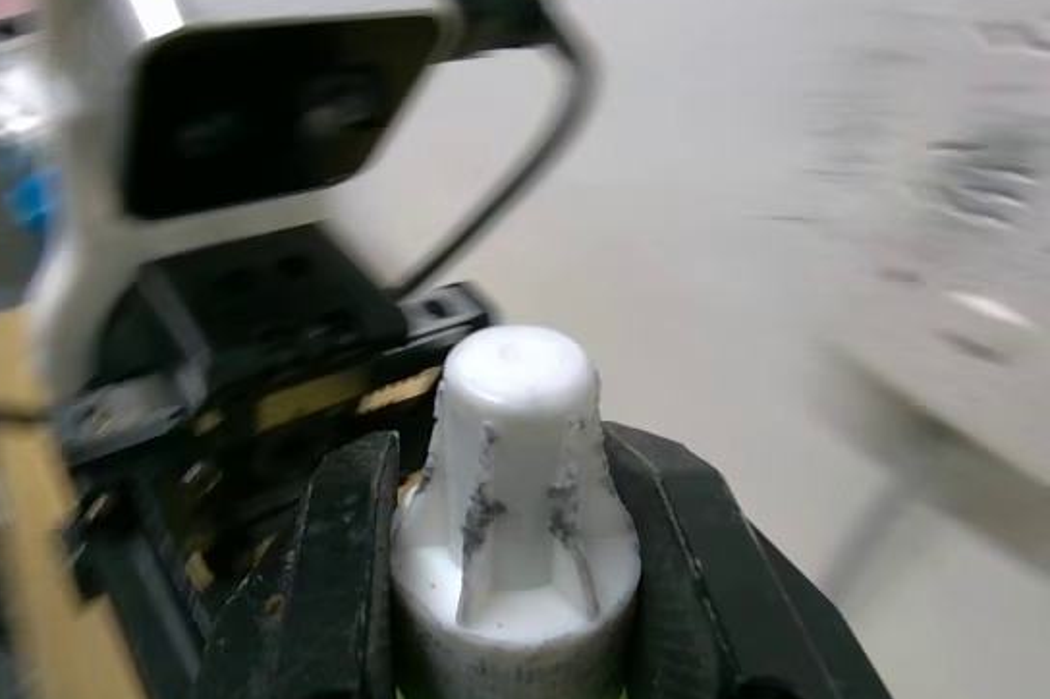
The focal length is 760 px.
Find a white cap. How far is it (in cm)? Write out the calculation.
Pixel: (516, 543)
Edge pixels: (394, 543), (637, 543)
Apparent size = 637 - 394 = 243 px
Actual size: about 2.4 cm
Depth = focal length * actual size / apparent size = 760 * 2.4 / 243 = 7.5 cm
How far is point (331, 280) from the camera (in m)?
0.132
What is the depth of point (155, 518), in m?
0.128
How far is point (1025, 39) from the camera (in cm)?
19.6
